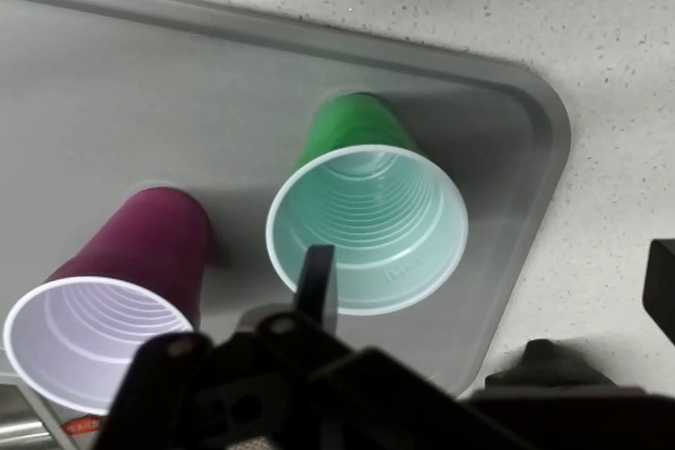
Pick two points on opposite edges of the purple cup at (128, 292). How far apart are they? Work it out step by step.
Real size ≈ 13.5 cm
Opposite edges: (31, 387), (207, 216)
Apparent size = √((207 - 31)² + (387 - 216)²) = 245 px
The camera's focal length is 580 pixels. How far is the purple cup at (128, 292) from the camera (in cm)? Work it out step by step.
Distance = focal length × real size / apparent size = 580 × 13.5 / 245 = 32.0 cm
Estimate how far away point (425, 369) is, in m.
0.480
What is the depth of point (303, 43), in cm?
32.6
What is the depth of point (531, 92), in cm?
34.7
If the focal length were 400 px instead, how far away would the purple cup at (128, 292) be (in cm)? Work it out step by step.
Distance = focal length × real size / apparent size = 400 × 13.5 / 245 = 22.0 cm
